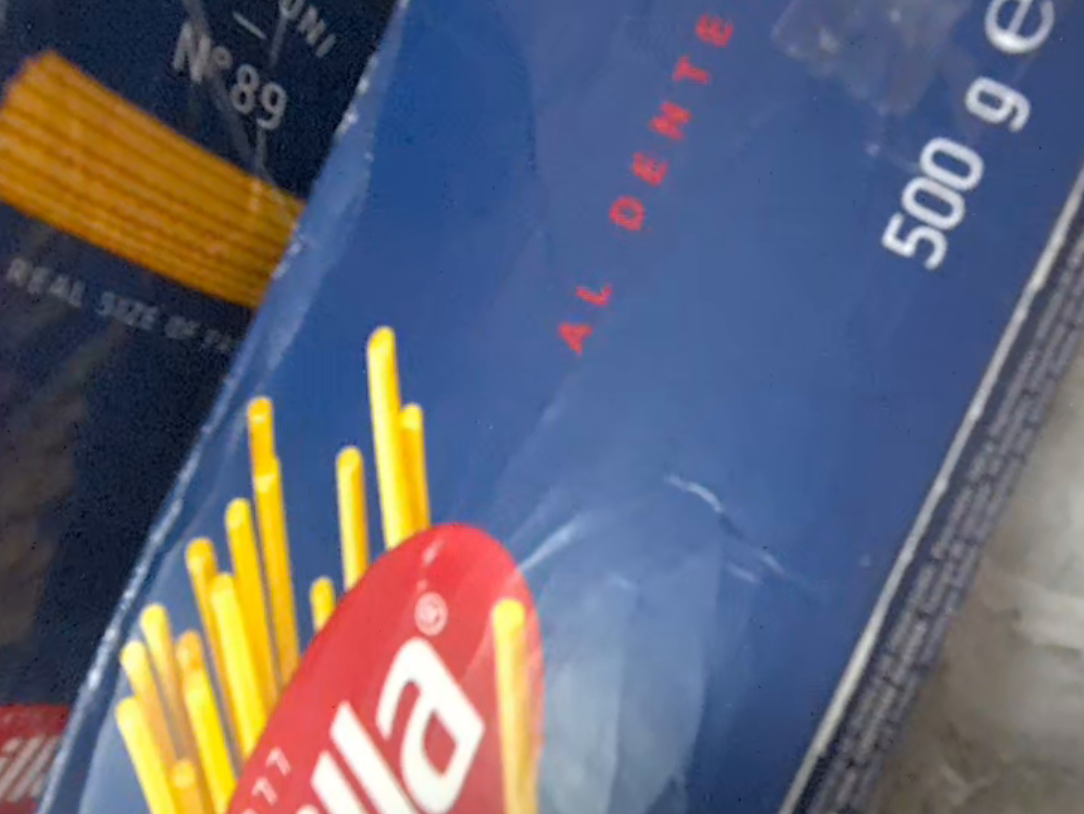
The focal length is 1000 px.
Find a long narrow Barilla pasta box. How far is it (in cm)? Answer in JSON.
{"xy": [790, 63], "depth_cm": 8.2}
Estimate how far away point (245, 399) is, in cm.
9.8
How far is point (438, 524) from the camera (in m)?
0.087
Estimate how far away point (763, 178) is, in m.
0.081
